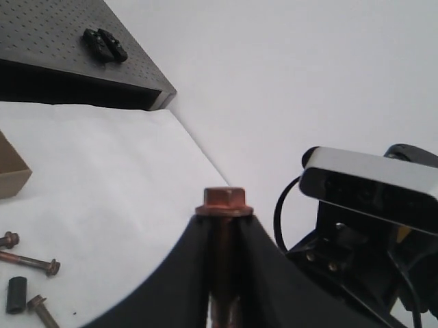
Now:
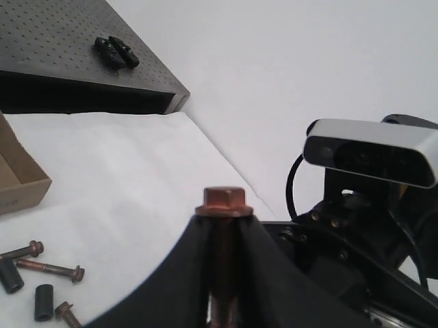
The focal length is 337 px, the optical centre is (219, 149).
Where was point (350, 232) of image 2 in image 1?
moved
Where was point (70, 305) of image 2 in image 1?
[43, 299]
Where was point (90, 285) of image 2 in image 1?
[65, 279]
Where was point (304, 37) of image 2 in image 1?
[292, 46]
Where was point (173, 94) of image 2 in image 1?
[159, 91]
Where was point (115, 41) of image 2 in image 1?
[104, 34]
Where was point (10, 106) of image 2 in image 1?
out of view
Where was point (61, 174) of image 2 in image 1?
[41, 166]
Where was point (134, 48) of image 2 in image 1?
[123, 42]
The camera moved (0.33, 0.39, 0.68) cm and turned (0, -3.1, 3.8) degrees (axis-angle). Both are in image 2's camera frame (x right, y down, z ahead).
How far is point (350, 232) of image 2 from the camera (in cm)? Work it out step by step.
Same point in image 1: it moved, so can't triangulate
Depth by eye: about 19.5 cm
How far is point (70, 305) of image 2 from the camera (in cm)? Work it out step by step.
Same point in image 1: (43, 299)
Lens distortion: small
Corrected for the turn = (43, 299) rotated by (0, 3.1, -3.8) degrees = (76, 306)
Shift in x = 76 - 70 = 6 px, too small to triangulate
Depth by eye: about 39.0 cm
